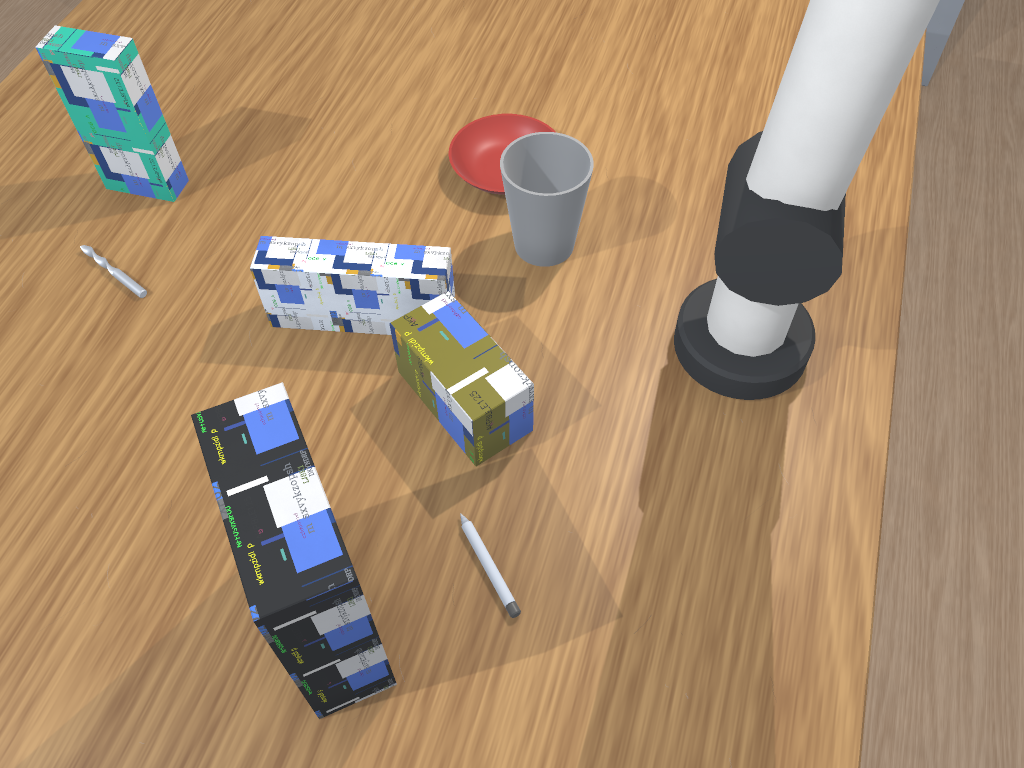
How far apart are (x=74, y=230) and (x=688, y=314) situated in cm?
64.1

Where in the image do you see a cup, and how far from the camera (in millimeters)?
(545,213), 851 millimeters

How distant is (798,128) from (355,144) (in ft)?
1.852

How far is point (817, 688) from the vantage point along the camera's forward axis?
2.242 feet

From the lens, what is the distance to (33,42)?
241.3cm

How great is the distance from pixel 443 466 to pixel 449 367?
0.091 metres

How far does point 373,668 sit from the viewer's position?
0.641 m

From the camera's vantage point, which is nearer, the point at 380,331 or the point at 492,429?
the point at 492,429

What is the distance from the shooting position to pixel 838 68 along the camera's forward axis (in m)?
0.572

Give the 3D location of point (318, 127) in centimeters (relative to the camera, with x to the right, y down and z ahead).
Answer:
(-22.2, -29.5, 105.1)

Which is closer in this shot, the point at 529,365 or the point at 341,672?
the point at 341,672

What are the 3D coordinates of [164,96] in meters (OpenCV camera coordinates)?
(-0.412, -0.341, 1.085)

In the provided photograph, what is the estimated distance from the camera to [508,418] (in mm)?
768

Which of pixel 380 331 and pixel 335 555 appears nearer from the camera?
pixel 335 555

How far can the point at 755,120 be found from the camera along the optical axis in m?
1.051

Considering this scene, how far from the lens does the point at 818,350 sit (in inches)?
33.97

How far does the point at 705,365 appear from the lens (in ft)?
2.672

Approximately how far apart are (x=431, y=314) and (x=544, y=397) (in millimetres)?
129
